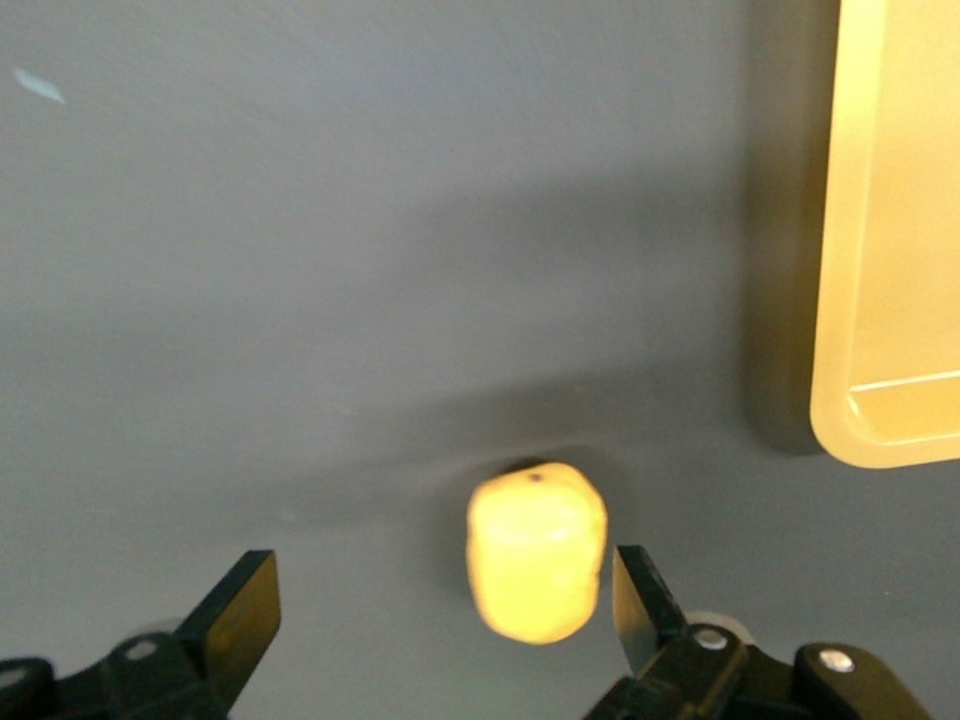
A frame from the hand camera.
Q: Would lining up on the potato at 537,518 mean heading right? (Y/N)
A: Y.
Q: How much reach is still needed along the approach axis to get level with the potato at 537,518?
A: 6.8 centimetres.
